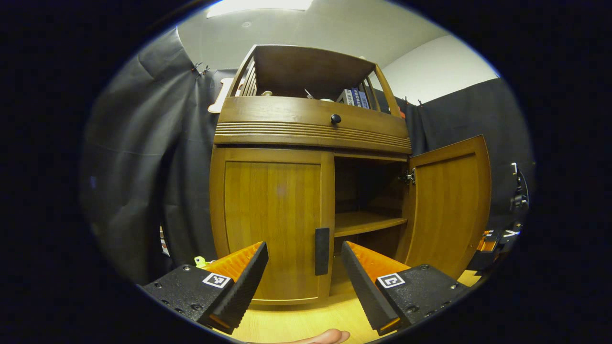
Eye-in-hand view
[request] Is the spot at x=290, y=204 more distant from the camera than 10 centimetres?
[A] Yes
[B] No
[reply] A
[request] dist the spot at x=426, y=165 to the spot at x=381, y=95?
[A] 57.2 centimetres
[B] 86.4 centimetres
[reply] B
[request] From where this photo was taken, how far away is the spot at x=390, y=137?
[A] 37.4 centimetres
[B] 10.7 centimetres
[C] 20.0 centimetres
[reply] A
